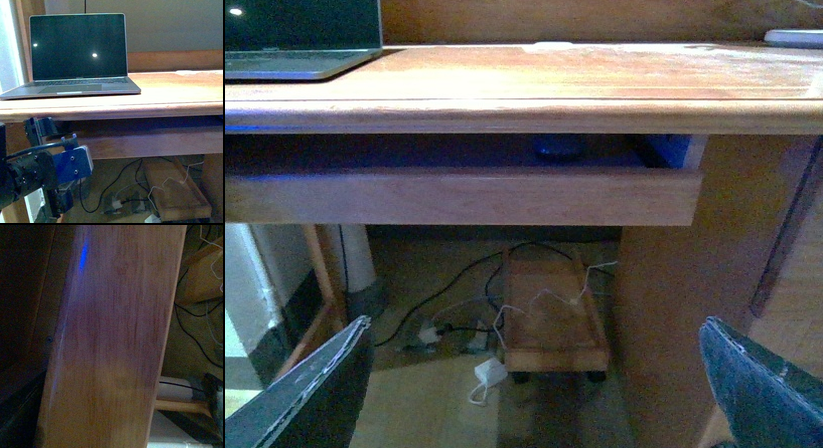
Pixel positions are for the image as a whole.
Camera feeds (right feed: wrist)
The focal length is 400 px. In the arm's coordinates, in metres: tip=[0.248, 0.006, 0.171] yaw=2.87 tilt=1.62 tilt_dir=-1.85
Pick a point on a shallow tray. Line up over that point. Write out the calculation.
Shallow tray: pixel (440, 196)
Spot straight below the gripper: (532, 332)
Gap right in the image ≈ -0.061 m
Gap up in the image ≈ 0.247 m
Image right, in the arm's axes = (cos(yaw), sin(yaw)) = (cos(2.87), sin(2.87)) = (-0.963, 0.268)
Image up, in the arm's axes = (-sin(yaw), cos(yaw)) = (-0.268, -0.963)
Move = gap right * image right + gap up * image up = -0.061 * (-0.963, 0.268) + 0.247 * (-0.268, -0.963) = (-0.007, -0.254) m
Target = tip + move = (0.248, 0.006) + (-0.007, -0.254) = (0.241, -0.248) m
Length of the move = sqrt((-0.007)^2 + (-0.254)^2) = 0.254 m
Lined up before the move (within 0.02 m)? 0.254 >= 0.02, so no
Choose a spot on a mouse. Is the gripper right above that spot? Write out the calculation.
Mouse: pixel (560, 147)
Spot straight below the gripper: (532, 332)
Gap right in the image ≈ 0.044 m
Gap up in the image ≈ 0.271 m
Image right, in the arm's axes = (cos(yaw), sin(yaw)) = (cos(2.87), sin(2.87)) = (-0.963, 0.268)
Image up, in the arm's axes = (-sin(yaw), cos(yaw)) = (-0.268, -0.963)
Move = gap right * image right + gap up * image up = 0.044 * (-0.963, 0.268) + 0.271 * (-0.268, -0.963) = (-0.115, -0.249) m
Target = tip + move = (0.248, 0.006) + (-0.115, -0.249) = (0.133, -0.243) m
Length of the move = sqrt((-0.115)^2 + (-0.249)^2) = 0.274 m
Lined up (within 0.02 m)? 0.274 >= 0.02, so no
